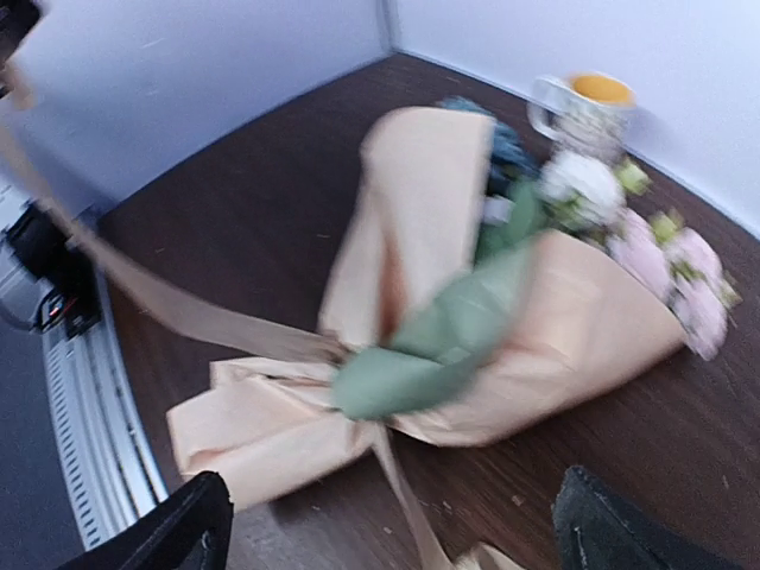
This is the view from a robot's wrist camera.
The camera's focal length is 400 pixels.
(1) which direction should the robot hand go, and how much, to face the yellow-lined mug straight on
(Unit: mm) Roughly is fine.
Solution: For a straight-on approach to the yellow-lined mug, shift the end effector 211 mm to the right and 119 mm up.
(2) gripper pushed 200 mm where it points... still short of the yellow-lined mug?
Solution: Yes.
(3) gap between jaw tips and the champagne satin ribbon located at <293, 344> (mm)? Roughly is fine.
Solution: The champagne satin ribbon located at <293, 344> sits 199 mm from the gripper's fingertips.
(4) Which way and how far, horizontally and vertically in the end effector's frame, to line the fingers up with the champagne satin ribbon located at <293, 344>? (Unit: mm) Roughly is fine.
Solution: To center the champagne satin ribbon located at <293, 344> on the tool axis, the gripper moves 68 mm to the left and 66 mm down.
